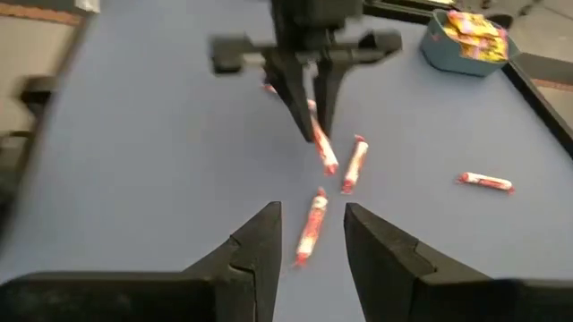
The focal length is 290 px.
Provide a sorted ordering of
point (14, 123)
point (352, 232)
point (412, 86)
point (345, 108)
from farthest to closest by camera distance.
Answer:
point (412, 86) > point (345, 108) > point (14, 123) > point (352, 232)

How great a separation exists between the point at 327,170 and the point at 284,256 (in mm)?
89

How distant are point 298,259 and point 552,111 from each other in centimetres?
54.0

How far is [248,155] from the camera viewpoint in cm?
32.4

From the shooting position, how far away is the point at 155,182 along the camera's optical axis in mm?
282

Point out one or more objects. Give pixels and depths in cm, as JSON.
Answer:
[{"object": "loose stick", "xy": [311, 226], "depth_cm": 28.3}]

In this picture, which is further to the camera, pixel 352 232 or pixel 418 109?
pixel 418 109

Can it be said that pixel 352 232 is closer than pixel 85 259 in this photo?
Yes

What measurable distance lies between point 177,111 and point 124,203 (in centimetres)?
12.3

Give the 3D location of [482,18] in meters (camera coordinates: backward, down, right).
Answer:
(-0.527, -0.263, 0.354)

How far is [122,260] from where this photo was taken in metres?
0.24

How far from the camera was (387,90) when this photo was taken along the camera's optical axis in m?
0.45

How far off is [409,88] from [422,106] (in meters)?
0.04

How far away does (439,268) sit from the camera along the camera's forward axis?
6.1 centimetres

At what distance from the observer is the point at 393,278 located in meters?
0.07

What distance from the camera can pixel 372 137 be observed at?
0.38m

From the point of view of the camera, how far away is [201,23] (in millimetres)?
437

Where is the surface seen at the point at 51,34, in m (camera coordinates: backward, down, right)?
(-0.360, -0.160, -0.297)
